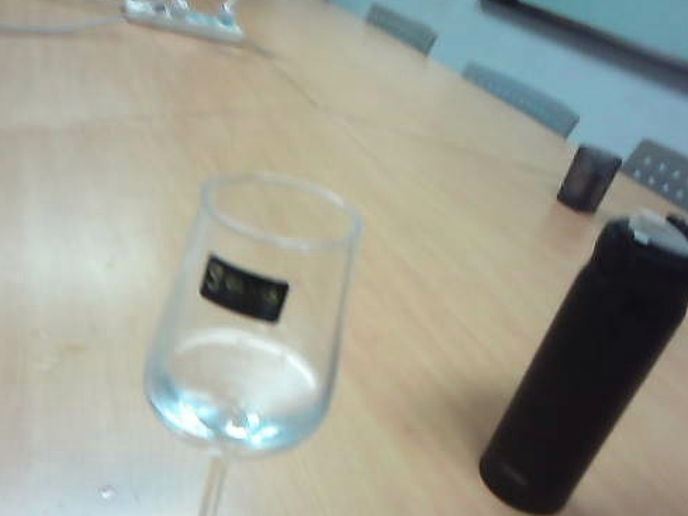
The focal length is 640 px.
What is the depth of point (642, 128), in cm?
259.4
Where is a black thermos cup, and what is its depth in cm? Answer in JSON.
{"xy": [623, 308], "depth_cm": 36.0}
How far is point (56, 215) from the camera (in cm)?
63.9
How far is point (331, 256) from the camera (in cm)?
21.0
